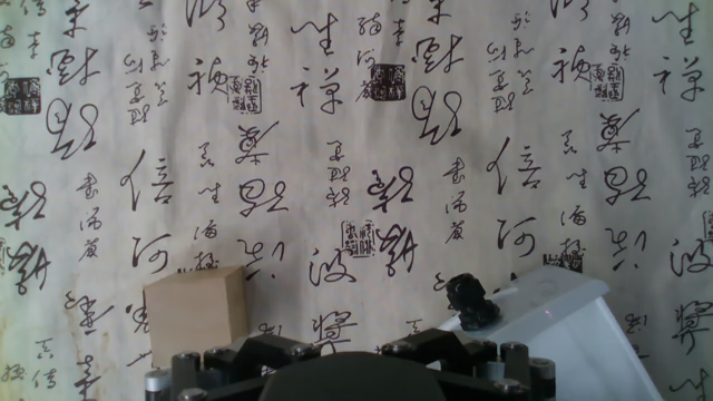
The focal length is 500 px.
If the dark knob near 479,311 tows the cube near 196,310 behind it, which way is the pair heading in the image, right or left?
Right.

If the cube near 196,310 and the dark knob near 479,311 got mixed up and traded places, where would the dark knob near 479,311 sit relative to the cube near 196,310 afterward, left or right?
Left.

